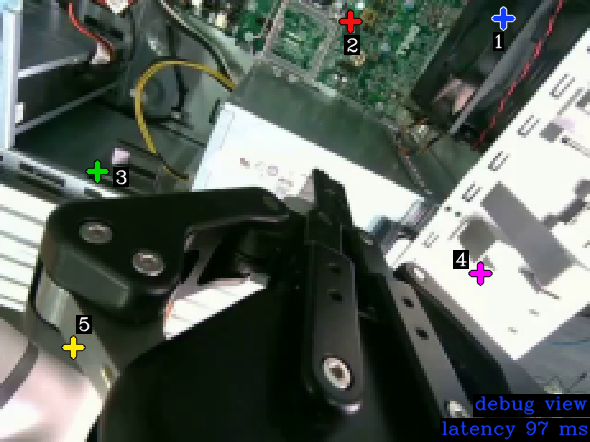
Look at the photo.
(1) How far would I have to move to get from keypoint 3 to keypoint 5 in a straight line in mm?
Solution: 175 millimetres.
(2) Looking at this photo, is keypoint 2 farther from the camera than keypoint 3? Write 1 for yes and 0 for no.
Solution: 1
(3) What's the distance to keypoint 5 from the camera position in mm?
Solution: 77 millimetres.
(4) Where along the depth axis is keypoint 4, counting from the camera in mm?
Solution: 459 millimetres.
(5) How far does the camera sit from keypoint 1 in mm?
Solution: 205 millimetres.
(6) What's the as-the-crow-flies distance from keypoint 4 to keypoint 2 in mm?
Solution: 341 millimetres.
